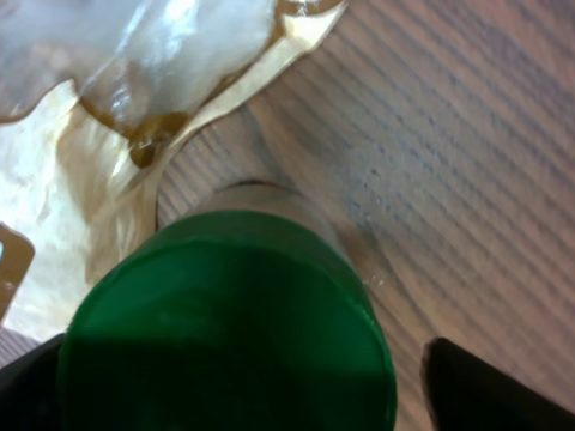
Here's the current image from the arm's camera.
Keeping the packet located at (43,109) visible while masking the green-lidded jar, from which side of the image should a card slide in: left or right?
right

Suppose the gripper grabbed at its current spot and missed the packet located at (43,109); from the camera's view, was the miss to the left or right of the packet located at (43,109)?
right

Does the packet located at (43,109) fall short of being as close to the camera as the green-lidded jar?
yes

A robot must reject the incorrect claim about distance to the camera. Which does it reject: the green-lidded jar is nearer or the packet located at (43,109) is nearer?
the packet is nearer

